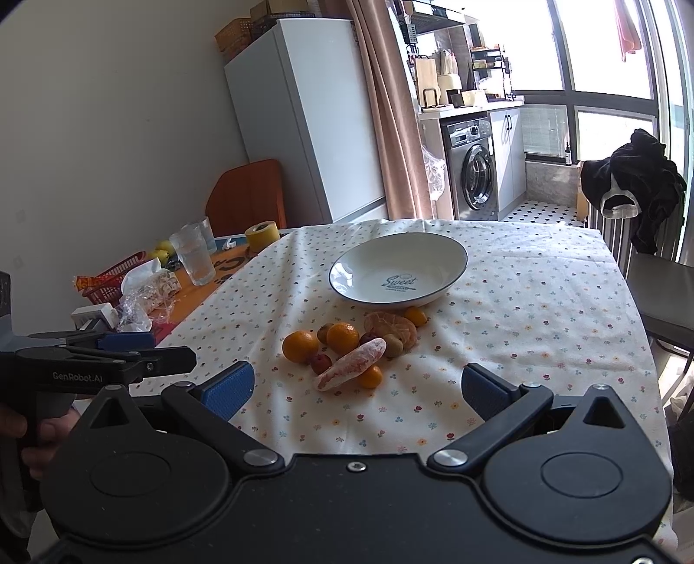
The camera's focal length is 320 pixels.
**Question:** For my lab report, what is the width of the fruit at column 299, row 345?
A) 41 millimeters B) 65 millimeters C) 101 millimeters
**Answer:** A

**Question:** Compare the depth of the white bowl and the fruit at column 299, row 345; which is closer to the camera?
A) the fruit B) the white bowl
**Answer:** A

